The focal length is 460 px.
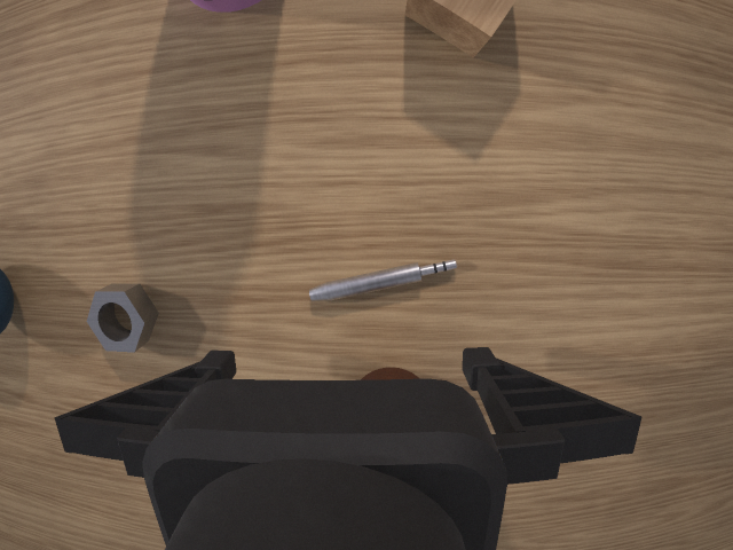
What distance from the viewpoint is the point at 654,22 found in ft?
0.478

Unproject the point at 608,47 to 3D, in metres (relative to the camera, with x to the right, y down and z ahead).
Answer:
(0.095, -0.089, 0.150)

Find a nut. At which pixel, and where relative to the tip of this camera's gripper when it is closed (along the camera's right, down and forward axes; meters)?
(110, 323), offset (-0.103, -0.009, 0.019)

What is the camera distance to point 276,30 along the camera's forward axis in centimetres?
15.4

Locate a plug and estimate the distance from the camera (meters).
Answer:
(377, 281), 0.168 meters

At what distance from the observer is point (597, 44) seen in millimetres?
150

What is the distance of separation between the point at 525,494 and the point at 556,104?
0.571 ft

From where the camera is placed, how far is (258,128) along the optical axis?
163 mm

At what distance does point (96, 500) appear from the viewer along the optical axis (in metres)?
0.210

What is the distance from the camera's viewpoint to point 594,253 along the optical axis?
169 mm

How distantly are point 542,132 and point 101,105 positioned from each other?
0.176 m

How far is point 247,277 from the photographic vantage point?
0.177 meters

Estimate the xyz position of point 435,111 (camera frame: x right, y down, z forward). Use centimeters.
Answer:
(2.5, -5.9, 16.0)

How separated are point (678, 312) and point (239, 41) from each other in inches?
8.43

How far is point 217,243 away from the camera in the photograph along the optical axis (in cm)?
17.4

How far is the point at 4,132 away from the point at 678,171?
0.301m
